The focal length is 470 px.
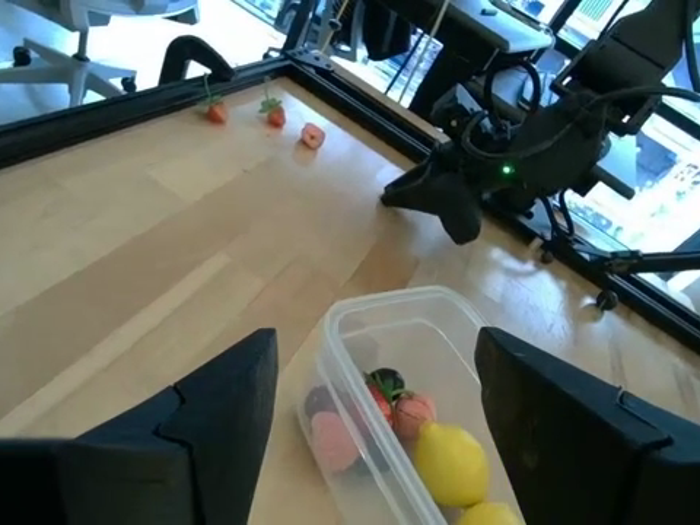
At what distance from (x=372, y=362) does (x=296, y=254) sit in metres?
0.13

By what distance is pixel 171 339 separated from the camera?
0.29 m

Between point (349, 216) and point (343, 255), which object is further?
point (349, 216)

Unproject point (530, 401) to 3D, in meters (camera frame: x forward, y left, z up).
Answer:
(0.079, -0.029, -0.023)

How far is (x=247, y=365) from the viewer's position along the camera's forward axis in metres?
0.08

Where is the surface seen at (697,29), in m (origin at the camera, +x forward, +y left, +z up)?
(0.438, -0.308, 0.207)

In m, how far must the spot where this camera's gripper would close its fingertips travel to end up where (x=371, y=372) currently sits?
0.23

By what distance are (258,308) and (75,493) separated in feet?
1.04

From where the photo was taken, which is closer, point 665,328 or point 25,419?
point 25,419

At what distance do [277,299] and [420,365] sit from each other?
0.12 meters

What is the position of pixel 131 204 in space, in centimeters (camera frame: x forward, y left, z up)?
(36.1, 17.2, 4.5)

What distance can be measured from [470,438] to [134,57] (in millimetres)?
2310

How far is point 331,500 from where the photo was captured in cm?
27.2

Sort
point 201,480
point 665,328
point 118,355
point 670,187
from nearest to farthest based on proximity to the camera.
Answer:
point 201,480 → point 118,355 → point 665,328 → point 670,187

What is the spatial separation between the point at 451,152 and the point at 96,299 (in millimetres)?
336

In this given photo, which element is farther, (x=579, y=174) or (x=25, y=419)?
(x=579, y=174)

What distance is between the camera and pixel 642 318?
66.3 cm

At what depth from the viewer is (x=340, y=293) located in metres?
0.41

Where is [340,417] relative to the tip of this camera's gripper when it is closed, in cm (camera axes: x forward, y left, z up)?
(13.8, 0.9, -6.2)

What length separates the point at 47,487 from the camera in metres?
0.04

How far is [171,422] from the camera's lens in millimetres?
62

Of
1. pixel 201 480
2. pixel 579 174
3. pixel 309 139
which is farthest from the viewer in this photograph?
pixel 309 139

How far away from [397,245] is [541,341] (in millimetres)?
181

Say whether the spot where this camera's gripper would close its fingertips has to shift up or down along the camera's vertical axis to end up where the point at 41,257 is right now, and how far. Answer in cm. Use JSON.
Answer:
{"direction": "up", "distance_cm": 2.4}

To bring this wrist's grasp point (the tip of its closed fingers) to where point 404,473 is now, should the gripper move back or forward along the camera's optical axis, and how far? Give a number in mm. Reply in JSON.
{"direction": "forward", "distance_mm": 101}

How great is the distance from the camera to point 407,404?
317 millimetres

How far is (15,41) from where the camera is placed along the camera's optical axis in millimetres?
2023
